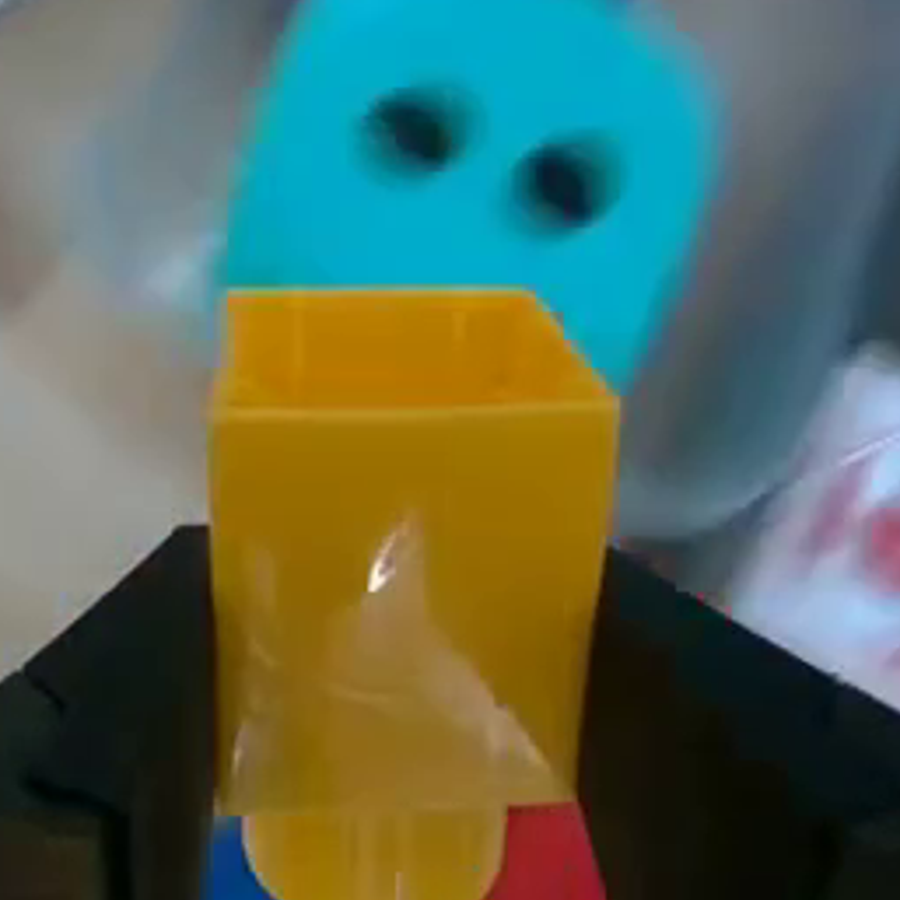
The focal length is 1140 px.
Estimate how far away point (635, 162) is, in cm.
20.3
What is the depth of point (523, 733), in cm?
9.3
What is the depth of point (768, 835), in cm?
6.5
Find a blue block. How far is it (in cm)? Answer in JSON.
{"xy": [481, 152], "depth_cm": 20.0}
